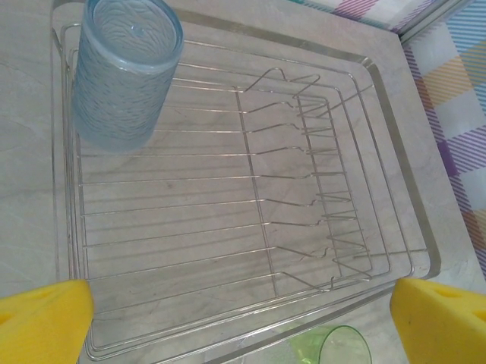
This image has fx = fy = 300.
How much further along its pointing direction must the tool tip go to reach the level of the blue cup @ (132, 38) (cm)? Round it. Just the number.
15
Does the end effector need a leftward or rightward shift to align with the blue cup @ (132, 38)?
left
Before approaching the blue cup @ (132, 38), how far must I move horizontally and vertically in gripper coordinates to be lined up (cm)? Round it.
left 7, up 7
